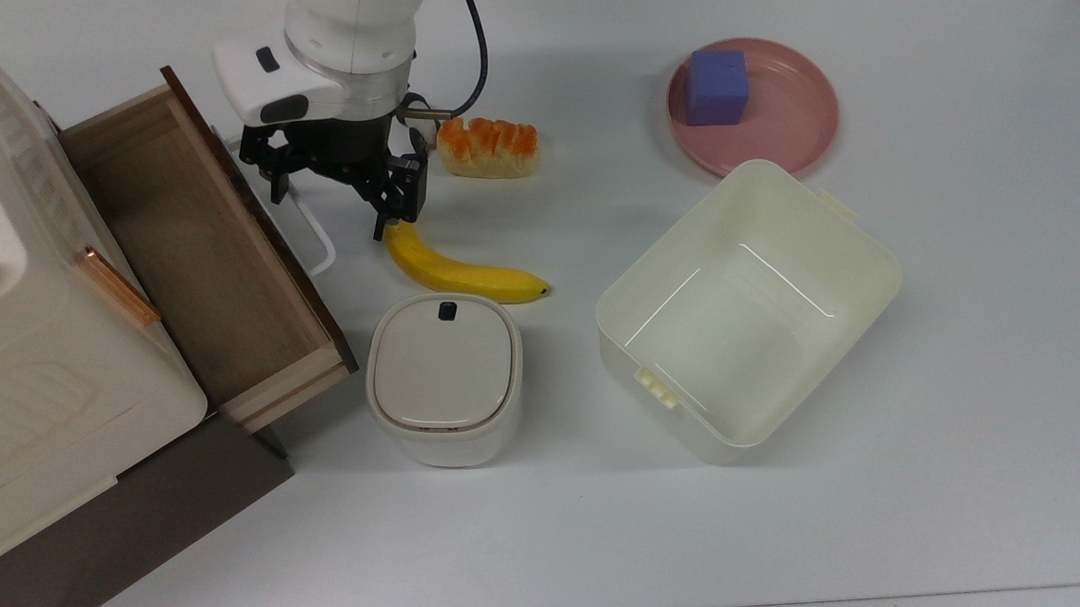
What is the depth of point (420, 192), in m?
0.718
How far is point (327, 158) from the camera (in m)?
0.639
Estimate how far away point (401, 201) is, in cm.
70.1
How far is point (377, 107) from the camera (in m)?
0.596
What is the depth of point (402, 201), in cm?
70.1
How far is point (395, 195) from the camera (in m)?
0.727
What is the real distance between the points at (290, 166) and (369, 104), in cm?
13.7
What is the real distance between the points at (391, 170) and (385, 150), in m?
0.017
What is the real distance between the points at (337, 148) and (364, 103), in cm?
5.9
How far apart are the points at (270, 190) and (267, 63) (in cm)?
19.6
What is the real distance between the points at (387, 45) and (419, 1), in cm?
3.6
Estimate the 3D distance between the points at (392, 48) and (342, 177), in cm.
15.7
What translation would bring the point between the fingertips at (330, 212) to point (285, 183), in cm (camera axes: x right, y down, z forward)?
-3.6, -2.5, -1.1
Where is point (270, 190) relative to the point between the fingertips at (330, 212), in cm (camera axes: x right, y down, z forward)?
-4.7, -1.8, -1.8
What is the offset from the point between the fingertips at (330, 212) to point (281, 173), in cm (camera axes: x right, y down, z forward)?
-2.7, -3.0, -4.9
